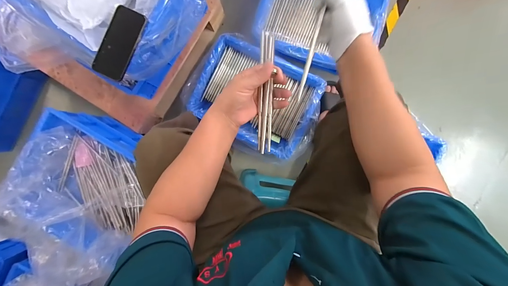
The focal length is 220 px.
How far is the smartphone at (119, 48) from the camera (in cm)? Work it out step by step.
Edge pixels: (134, 10), (105, 76)
Physical span across the view ≈ 16.4 cm
Span in the image = √((134 − 105)² + (76 − 10)²) = 72 px
Distance from the camera = focal length × physical span / span in the image = 220 × 16.4 / 72 = 50.1 cm
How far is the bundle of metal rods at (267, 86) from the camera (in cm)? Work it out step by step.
Edge pixels: (268, 32), (263, 153)
Physical span across the view ≈ 22.0 cm
Span in the image = √((268 − 263)² + (153 − 32)²) = 121 px
Distance from the camera = focal length × physical span / span in the image = 220 × 22.0 / 121 = 40.0 cm
